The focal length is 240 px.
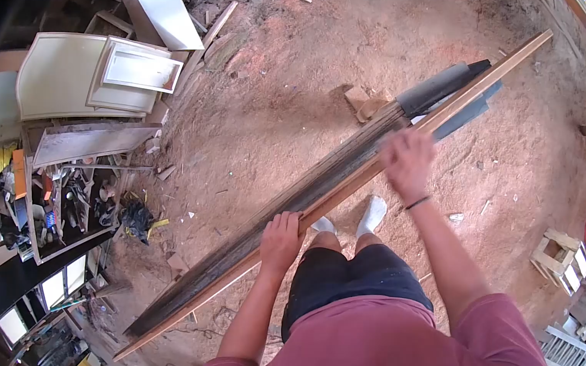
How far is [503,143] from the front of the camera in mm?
1036

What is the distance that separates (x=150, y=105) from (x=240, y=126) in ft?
2.391

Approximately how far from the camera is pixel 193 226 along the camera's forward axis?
1.527 m

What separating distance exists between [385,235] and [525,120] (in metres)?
1.315

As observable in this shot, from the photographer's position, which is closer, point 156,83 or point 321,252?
point 321,252

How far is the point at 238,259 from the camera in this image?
675 millimetres

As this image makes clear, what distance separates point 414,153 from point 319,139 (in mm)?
887

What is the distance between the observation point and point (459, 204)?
1.170 metres

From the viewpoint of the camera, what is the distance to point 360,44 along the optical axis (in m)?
1.134

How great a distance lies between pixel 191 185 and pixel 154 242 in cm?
64.8

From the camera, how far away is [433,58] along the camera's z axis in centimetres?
106.0

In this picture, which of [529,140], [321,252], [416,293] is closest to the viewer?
[416,293]

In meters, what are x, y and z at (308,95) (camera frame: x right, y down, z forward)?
(0.075, -0.492, 1.260)

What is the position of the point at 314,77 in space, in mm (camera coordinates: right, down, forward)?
(105, -598, 1233)

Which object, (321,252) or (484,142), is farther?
(484,142)

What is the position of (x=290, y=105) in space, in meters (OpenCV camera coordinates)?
(-0.019, -0.438, 1.294)

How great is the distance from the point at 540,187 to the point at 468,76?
4.688ft

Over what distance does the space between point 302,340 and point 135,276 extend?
2.177 metres

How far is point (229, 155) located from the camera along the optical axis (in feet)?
4.602

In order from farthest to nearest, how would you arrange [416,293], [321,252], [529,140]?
[529,140] → [321,252] → [416,293]

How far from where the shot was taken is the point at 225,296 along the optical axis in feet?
5.103

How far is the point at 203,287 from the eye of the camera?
2.322 ft
